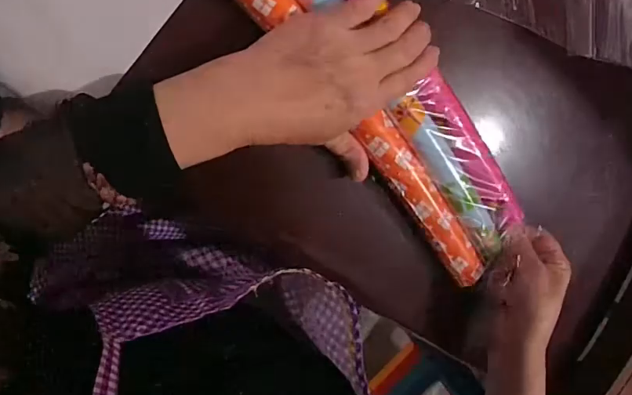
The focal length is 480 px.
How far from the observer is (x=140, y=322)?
26.7cm

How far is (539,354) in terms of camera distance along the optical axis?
1.220ft

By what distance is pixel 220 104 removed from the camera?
0.281m

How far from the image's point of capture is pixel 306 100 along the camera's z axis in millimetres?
297

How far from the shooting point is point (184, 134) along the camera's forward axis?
0.276 m

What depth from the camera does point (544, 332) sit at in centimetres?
37.3

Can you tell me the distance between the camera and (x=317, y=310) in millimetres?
344

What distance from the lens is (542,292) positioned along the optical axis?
1.218 feet
